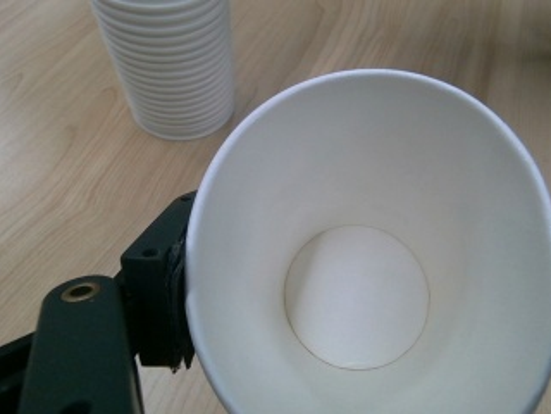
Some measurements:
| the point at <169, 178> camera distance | 24.4 centimetres |
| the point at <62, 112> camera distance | 26.8 centimetres |
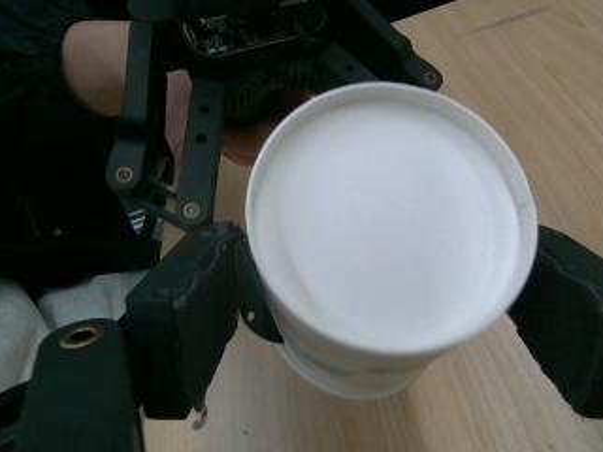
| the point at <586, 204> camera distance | 23.5 centimetres |
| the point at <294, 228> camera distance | 8.0 centimetres |
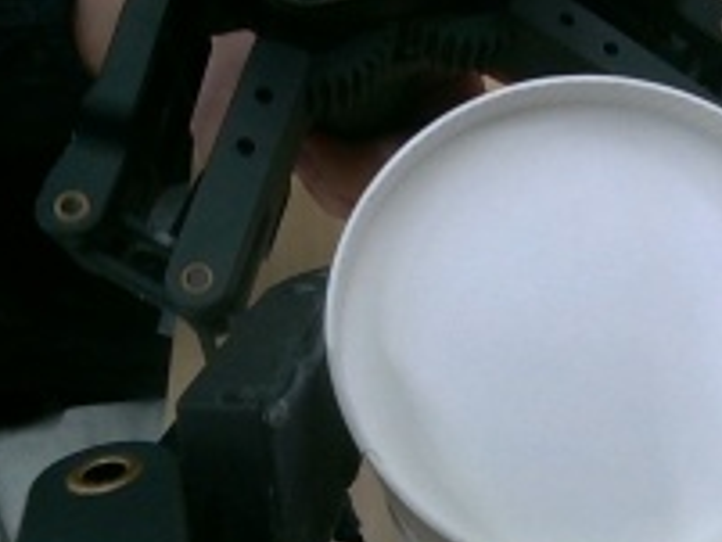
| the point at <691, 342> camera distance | 7.6 centimetres |
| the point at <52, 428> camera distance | 35.5 centimetres |
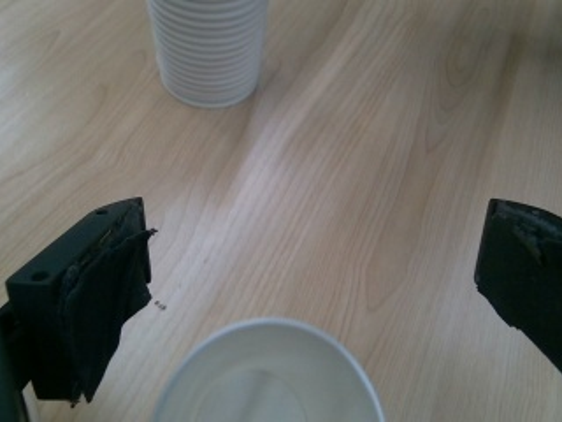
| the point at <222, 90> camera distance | 25.3 centimetres |
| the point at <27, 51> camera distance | 26.7 centimetres |
